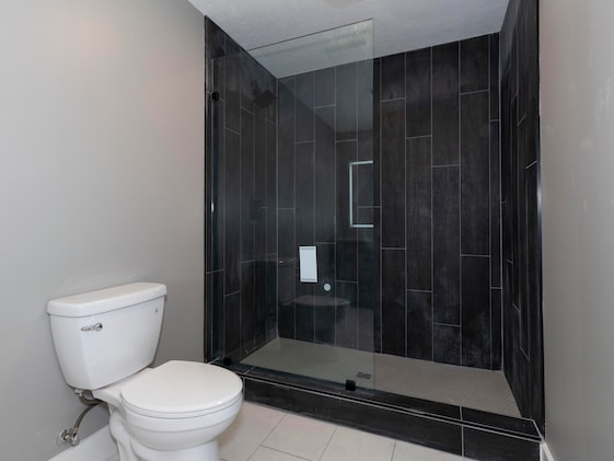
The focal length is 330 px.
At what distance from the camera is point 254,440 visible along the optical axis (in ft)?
5.28

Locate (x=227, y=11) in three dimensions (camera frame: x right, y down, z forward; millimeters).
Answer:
(-501, -1368, 2042)

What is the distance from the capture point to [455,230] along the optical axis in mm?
2325

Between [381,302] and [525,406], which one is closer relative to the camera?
[525,406]

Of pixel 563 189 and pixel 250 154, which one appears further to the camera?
pixel 250 154

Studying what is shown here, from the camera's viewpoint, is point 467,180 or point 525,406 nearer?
point 525,406

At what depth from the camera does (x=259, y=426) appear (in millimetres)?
1718

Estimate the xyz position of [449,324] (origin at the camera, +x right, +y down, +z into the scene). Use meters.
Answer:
(1.02, 0.68, 2.35)

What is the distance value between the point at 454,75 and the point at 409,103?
345 mm

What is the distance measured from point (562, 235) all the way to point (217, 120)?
1992 millimetres

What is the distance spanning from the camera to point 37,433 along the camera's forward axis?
127 cm

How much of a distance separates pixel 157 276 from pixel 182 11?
1565 millimetres

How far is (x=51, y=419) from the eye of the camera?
51.8 inches

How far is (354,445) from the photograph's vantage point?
1562 mm

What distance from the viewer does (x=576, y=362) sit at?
3.48 feet

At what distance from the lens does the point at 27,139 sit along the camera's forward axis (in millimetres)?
1231

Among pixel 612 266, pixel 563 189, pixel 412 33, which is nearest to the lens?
pixel 612 266

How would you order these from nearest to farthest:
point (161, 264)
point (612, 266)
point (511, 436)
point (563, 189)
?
point (612, 266) < point (563, 189) < point (511, 436) < point (161, 264)

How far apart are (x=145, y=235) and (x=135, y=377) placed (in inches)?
26.8

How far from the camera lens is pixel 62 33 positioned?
1.35m

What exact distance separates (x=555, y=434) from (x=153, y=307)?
5.69 feet

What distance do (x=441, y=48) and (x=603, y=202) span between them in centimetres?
193

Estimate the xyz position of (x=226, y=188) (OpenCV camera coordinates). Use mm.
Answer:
(-557, -285, 2241)
